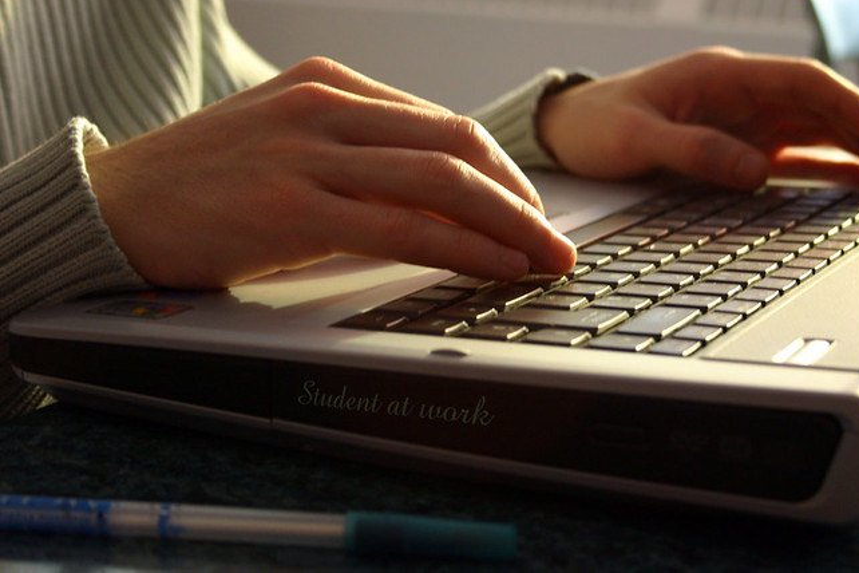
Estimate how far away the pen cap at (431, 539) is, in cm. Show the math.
Edge pixels: (344, 532), (517, 542)
True size: about 4.7 cm
Size in pixels = sqrt((517 - 344)^2 + (542 - 532)^2) = 173 px
Focal length: about 2780 px
Depth = focal length * true size / size in pixels = 2780 * 4.7 / 173 = 75.5 cm
